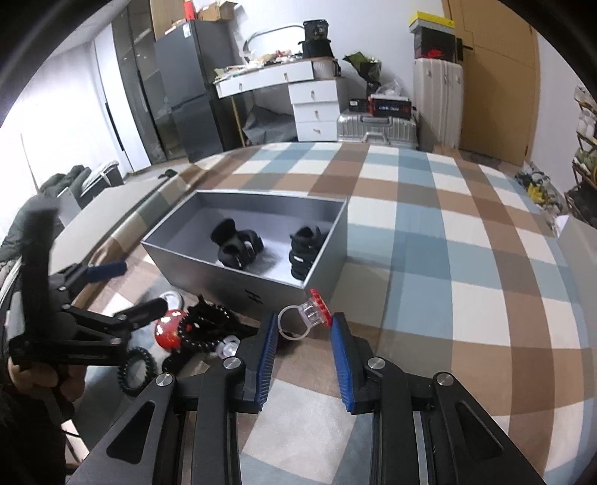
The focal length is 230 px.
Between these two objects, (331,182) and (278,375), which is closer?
(278,375)

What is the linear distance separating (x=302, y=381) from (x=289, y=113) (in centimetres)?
219.7

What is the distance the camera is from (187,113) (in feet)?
5.049

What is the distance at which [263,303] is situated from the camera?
16.0cm

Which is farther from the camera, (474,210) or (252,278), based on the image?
(474,210)

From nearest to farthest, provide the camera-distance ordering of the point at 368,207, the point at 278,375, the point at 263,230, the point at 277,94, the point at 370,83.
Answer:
the point at 278,375, the point at 263,230, the point at 368,207, the point at 370,83, the point at 277,94

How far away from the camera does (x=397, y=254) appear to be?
22.2 cm

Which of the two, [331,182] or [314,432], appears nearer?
[314,432]

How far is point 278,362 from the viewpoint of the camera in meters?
0.160

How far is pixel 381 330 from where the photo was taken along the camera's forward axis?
0.552 ft

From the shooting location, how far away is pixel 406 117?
39.49 inches

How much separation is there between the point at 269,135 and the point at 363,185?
63.23 inches

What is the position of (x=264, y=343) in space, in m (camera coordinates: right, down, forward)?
(-0.016, 0.034, 0.088)

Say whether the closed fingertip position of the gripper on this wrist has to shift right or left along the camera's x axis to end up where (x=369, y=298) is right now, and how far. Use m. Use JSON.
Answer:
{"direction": "right", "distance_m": 0.054}

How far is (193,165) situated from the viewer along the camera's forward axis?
434 millimetres

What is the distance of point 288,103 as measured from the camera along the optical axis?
1734 millimetres

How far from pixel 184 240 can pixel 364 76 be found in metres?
1.742

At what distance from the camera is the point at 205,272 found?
16.5cm

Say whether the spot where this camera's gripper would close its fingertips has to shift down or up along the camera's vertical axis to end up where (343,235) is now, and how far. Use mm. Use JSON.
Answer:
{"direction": "up", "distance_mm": 57}

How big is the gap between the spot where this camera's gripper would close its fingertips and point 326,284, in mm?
50

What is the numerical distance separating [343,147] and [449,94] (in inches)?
45.45

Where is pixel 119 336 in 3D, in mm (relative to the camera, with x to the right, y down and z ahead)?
(-133, 55, 118)

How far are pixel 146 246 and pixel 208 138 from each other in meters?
1.983

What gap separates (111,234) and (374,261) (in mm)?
392

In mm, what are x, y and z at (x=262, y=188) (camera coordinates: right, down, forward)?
(-69, -115, 358)

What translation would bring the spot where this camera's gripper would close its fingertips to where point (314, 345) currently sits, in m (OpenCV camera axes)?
(0.006, 0.030, 0.039)

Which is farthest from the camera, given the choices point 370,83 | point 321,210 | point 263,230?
point 370,83
